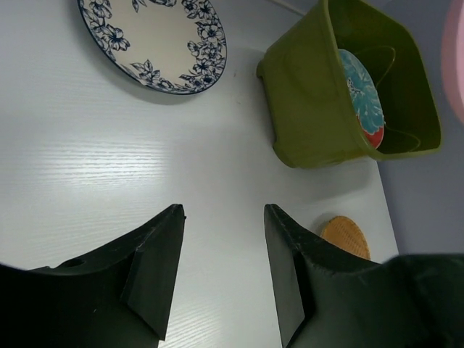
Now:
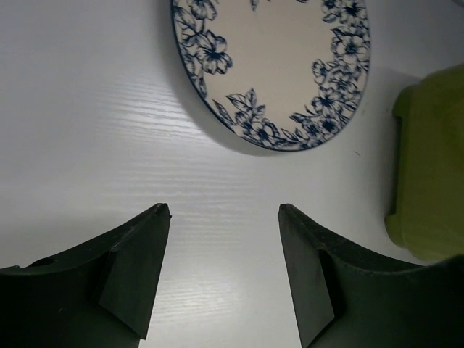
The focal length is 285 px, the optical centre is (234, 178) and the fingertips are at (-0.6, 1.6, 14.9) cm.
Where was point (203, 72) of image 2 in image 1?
[110, 48]
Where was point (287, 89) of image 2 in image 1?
[173, 59]
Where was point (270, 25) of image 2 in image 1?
[151, 20]
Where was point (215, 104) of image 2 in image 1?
[123, 66]
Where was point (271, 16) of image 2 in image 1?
[150, 15]
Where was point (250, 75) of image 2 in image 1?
[144, 51]
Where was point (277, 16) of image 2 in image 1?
[154, 15]
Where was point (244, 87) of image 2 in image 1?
[142, 58]
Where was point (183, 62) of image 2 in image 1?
[94, 40]
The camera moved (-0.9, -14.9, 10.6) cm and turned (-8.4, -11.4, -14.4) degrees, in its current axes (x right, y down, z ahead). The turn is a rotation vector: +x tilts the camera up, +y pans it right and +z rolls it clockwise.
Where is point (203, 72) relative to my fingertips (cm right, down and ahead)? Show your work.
In image 1: (110, 48)
Lens distortion: small
Corrected for the turn = (110, 48) rotated by (8.4, 11.4, 14.4) degrees = (206, -19)
Parallax in y = -19 - 72 = -91 px
Pixels from centre = -19 - 178 = -197 px
Depth = (focal length * move down - pixels from centre * move ahead) / parallax = (285 * (-14.9) - (-197) * 10.6) / (-91) = (-4246.5 - (-2088.2)) / (-91) = -2158.3 / (-91) = 23.7 cm
Right of the camera = (x - centre x) * depth / focal length = (203 - 234) * 23.7 / 285 = -2.6 cm
Down from the camera = (y - centre y) * depth / focal length = (72 - 178) * 23.7 / 285 = -8.8 cm
From the fingertips = (right, down, depth) - fingertips = (-2.6, -8.8, 23.7) - (-0.6, 1.6, 14.9) = (-2.0, -10.4, 8.8) cm
Is that point where the fingertips would close? no
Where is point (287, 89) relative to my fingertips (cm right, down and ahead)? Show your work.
In image 1: (173, 59)
Lens distortion: small
Corrected for the turn = (173, 59) rotated by (8.4, 11.4, 14.4) degrees = (266, 3)
Parallax in y = 3 - 89 = -86 px
Pixels from centre = 3 - 178 = -175 px
Depth = (focal length * move down - pixels from centre * move ahead) / parallax = (285 * (-14.9) - (-175) * 10.6) / (-86) = (-4246.5 - (-1855)) / (-86) = -2391.5 / (-86) = 27.8 cm
Right of the camera = (x - centre x) * depth / focal length = (287 - 234) * 27.8 / 285 = 5.2 cm
Down from the camera = (y - centre y) * depth / focal length = (89 - 178) * 27.8 / 285 = -8.7 cm
From the fingertips = (right, down, depth) - fingertips = (5.2, -8.7, 27.8) - (-0.6, 1.6, 14.9) = (5.8, -10.3, 12.9) cm
Is that point where the fingertips would close? no
